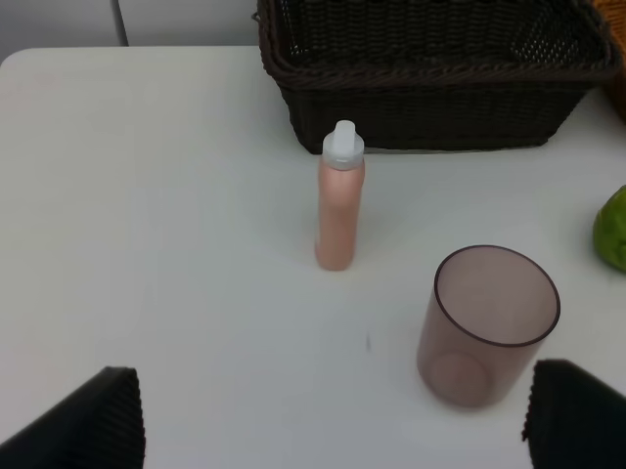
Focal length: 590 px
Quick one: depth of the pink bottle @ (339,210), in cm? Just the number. 41.9
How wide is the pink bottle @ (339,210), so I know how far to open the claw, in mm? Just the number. 30
